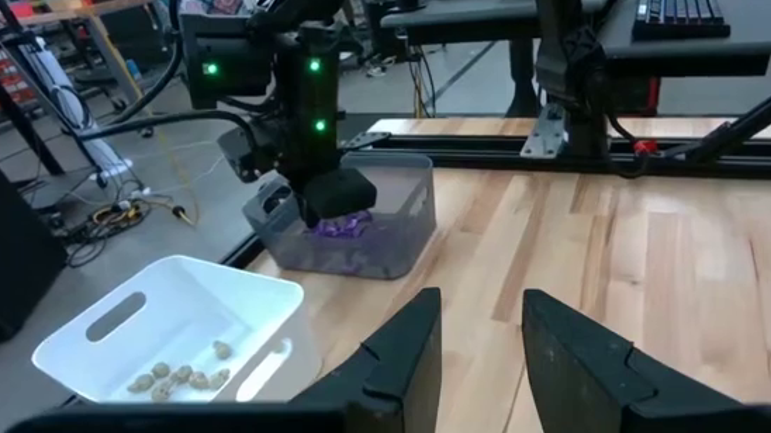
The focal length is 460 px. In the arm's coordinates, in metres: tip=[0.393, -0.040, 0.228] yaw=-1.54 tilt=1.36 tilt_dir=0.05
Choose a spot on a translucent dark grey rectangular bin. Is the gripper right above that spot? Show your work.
Translucent dark grey rectangular bin: pixel (379, 253)
Going straight down, the gripper lands: below the image
Offset right in the image: about -0.097 m
Offset up in the image: about 0.303 m
Image right, in the arm's axes = (cos(yaw), sin(yaw)) = (cos(-1.54), sin(-1.54)) = (0.031, -1.000)
Image up, in the arm's axes = (-sin(yaw), cos(yaw)) = (1.000, 0.031)
Move = offset right * image right + offset up * image up = -0.097 * (0.031, -1.000) + 0.303 * (1.000, 0.031) = (0.300, 0.106) m
Goal = tip + move = (0.393, -0.040) + (0.300, 0.106) = (0.693, 0.066) m
Distance to move = sqrt(0.300^2 + 0.106^2) = 0.318 m
Lined up (within 0.02 m)? 0.318 >= 0.02, so no
